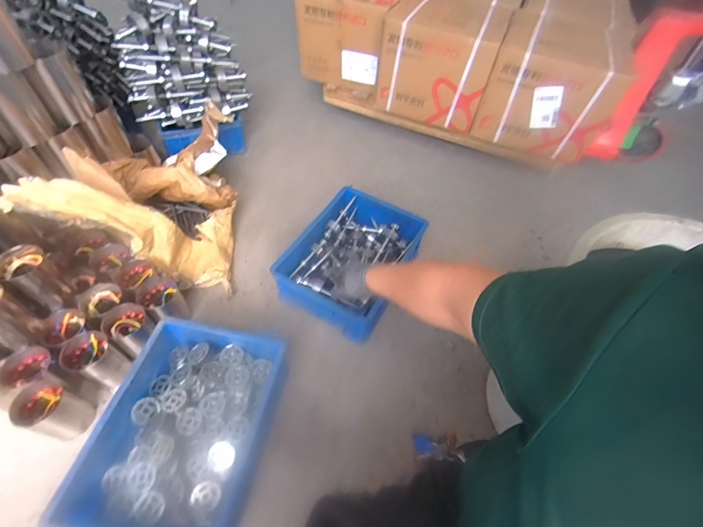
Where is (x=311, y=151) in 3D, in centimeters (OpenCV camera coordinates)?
(-16.1, -45.2, 141.4)

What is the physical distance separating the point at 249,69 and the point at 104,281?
1.196m

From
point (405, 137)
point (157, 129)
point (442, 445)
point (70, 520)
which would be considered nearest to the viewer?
point (442, 445)

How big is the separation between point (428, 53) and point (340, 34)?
13.13 inches

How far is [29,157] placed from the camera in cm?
86.8

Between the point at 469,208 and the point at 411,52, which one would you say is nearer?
the point at 411,52

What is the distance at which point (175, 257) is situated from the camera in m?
0.938

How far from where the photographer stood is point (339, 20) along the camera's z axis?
45.55 inches

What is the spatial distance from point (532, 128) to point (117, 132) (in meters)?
1.257

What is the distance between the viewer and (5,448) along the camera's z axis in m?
0.727

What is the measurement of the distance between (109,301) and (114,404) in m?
0.297

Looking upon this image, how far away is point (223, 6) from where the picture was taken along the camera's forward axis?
6.659 ft

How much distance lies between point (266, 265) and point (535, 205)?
3.148ft

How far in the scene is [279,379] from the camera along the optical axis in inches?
31.23

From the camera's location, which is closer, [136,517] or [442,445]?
[442,445]

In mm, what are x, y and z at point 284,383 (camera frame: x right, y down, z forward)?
(-152, 273, 792)

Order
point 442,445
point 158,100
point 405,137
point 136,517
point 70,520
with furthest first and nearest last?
point 405,137, point 158,100, point 136,517, point 70,520, point 442,445

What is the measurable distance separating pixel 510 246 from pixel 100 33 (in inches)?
60.07

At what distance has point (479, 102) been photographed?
1.104 metres

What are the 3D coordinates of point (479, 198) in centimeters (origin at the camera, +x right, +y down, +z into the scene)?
(47.9, -24.5, 130.7)

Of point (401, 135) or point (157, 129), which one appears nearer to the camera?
point (157, 129)

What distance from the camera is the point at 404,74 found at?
1.123 meters

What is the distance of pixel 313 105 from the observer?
148.6 centimetres
